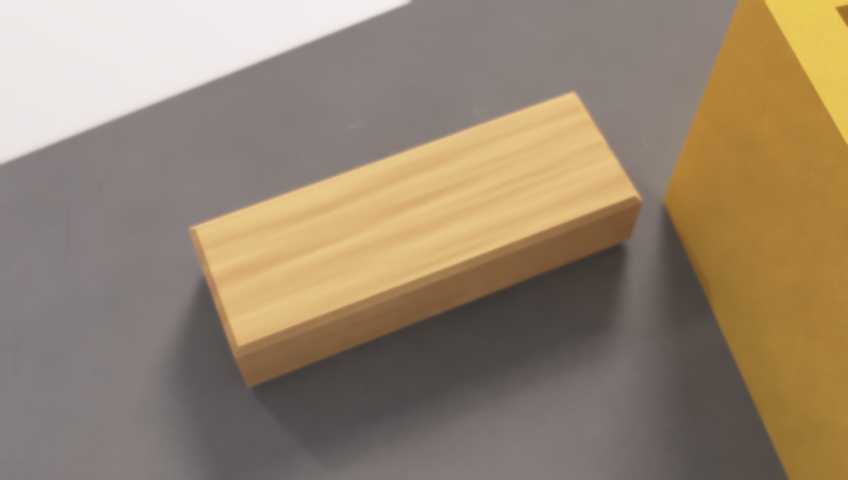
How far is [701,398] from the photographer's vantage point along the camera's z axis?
0.216 metres

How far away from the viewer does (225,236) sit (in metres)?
0.214

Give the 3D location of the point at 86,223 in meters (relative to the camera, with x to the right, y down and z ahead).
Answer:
(-0.080, -0.004, 0.238)

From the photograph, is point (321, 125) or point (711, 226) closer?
point (711, 226)

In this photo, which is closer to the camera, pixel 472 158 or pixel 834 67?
pixel 834 67

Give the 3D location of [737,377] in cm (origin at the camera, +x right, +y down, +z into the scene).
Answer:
(6.8, 3.0, 21.8)

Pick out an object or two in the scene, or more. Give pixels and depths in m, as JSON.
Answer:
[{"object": "block", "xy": [413, 236], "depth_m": 0.214}]

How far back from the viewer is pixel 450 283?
0.214 meters

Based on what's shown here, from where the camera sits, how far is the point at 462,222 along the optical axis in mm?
215

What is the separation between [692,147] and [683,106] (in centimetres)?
4.1

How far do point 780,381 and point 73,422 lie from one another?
0.147m

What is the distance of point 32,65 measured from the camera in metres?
1.053

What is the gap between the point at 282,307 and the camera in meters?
0.206

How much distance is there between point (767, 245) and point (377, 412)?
8.7 centimetres

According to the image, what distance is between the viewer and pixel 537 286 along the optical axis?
9.03 inches

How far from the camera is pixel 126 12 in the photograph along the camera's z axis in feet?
3.569

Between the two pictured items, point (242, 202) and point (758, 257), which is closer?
point (758, 257)

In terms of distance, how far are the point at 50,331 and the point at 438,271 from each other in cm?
8.9
